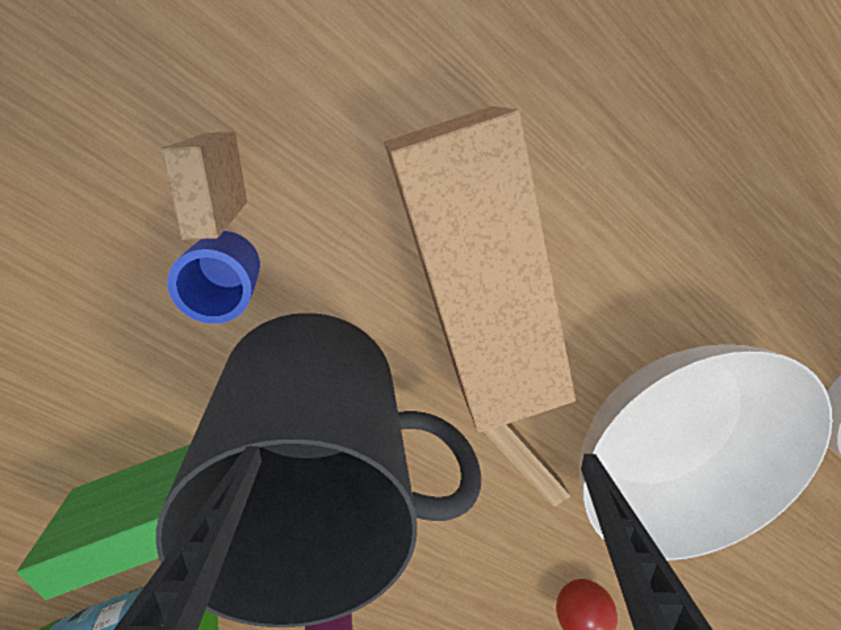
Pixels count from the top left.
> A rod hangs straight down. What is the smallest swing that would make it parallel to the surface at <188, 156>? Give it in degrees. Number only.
89
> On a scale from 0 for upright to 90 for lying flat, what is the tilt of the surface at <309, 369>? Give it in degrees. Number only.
0
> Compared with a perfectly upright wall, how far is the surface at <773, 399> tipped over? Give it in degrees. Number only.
39
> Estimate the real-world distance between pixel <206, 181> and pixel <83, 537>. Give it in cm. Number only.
19
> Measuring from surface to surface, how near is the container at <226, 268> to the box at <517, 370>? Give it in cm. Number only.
7
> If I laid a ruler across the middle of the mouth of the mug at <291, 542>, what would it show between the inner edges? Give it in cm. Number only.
9
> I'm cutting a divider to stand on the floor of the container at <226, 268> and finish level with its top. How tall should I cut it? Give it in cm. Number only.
3
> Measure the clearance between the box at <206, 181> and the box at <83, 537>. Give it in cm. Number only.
14
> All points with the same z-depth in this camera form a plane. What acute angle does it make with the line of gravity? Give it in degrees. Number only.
65
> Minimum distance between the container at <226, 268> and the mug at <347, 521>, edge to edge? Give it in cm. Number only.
2
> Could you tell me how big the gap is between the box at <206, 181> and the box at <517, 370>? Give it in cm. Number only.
7
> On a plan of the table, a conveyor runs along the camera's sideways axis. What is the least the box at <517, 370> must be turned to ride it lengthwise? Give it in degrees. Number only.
73
